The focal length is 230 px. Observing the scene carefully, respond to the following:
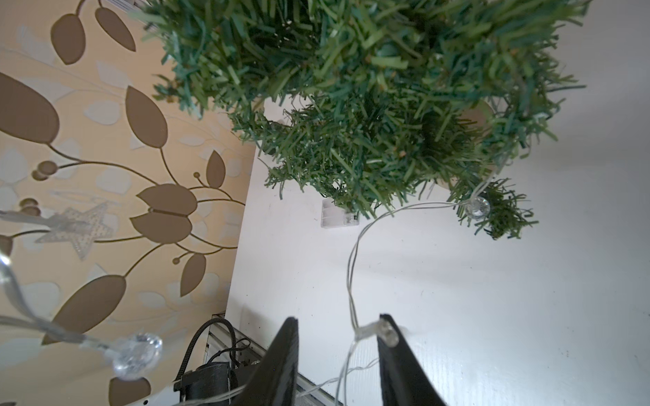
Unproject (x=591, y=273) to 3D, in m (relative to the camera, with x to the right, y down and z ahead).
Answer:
(0.234, 0.058, 0.198)

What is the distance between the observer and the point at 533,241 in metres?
0.231

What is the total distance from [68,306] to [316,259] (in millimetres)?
567

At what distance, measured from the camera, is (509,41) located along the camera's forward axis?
82mm

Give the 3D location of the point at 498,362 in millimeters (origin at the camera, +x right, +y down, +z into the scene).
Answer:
(175, 149, 232)

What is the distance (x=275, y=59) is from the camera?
0.102 metres

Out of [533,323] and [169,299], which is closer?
[533,323]

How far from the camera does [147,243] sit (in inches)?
24.99

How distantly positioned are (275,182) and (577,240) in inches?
10.90

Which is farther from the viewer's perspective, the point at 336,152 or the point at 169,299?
the point at 169,299

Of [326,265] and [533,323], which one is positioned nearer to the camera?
[533,323]

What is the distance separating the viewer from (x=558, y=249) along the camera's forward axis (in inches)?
8.51

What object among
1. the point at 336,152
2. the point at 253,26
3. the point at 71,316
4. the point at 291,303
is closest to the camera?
the point at 253,26

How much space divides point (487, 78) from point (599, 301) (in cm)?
23.3

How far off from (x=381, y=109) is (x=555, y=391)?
276 mm

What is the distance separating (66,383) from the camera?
538 millimetres

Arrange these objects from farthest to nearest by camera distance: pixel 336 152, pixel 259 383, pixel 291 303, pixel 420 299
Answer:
pixel 291 303
pixel 420 299
pixel 336 152
pixel 259 383

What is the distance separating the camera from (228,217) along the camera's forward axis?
786 millimetres

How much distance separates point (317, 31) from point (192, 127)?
0.749m

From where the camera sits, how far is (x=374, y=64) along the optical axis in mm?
97

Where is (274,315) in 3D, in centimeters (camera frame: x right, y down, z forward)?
(-10.8, 22.7, 51.2)

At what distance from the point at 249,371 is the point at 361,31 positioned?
21.08 inches

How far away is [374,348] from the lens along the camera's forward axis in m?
0.332
